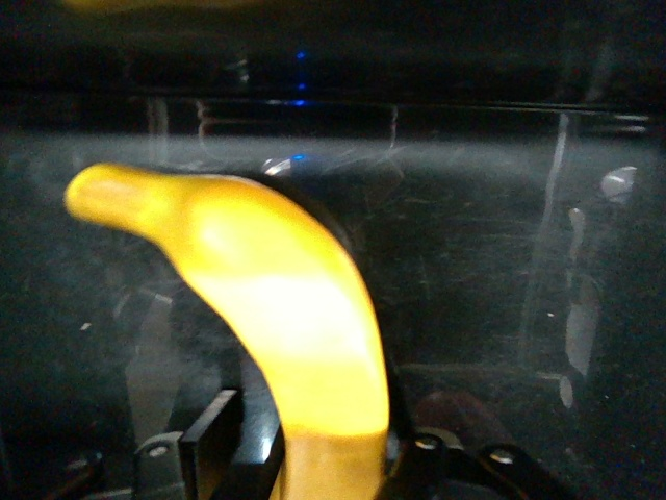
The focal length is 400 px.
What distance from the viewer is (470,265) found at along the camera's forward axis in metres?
0.142

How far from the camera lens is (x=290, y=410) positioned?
0.114 meters

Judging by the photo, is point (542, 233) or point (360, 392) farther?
point (542, 233)

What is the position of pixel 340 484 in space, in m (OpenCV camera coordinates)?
(0.001, 0.067, 0.117)

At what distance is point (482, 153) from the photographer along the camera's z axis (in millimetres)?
130

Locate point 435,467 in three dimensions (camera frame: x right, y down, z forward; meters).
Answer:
(0.025, 0.055, 0.103)

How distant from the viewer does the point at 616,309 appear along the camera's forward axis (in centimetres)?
15.0

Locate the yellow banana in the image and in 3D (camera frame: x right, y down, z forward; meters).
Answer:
(280, 311), at (-0.015, 0.015, 0.106)

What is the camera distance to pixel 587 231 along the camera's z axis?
0.460 ft

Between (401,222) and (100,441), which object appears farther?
(100,441)

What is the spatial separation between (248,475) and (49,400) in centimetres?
9.0

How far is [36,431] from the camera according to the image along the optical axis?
153 millimetres

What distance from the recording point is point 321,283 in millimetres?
107

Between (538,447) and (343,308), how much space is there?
0.120 m

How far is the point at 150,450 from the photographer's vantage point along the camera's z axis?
0.371ft

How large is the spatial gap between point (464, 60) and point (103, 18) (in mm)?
102

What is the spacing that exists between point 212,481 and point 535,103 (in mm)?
158

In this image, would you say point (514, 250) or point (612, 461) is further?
point (612, 461)
